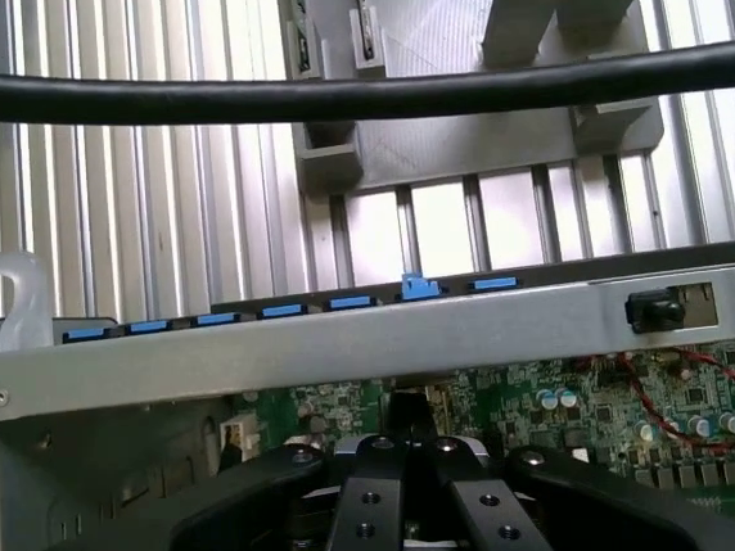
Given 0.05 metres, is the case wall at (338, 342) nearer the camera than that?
Nope
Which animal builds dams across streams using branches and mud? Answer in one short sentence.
Beavers build dams across streams.
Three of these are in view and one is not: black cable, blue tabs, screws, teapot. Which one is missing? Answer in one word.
Teapot
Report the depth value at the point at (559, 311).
The camera is 0.116 metres from the point at (559, 311).
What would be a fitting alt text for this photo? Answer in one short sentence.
A black robot gripper reaches over a green circuit board beside a silver metal case edge.
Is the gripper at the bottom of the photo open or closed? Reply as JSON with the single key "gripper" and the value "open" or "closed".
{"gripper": "closed"}
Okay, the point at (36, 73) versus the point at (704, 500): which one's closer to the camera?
the point at (704, 500)
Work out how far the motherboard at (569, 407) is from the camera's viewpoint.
I'd say 0.257 metres.
